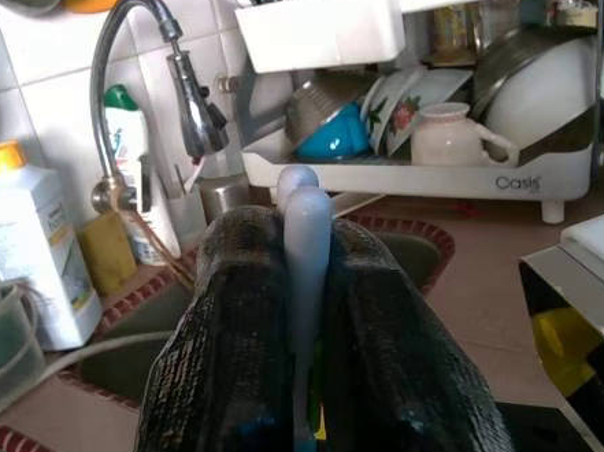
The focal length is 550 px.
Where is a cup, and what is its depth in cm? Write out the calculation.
Position in the image: (447, 140)
Edge pixels: (412, 134), (497, 134)
Size in the image = 497 - 412 = 85 px
True size ~ 10.2 cm
Distance from the camera = focal length * true size / size in the image = 550 * 10.2 / 85 = 66.0 cm
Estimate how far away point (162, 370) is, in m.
0.065
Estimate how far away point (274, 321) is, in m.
0.067
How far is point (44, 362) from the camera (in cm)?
55.2
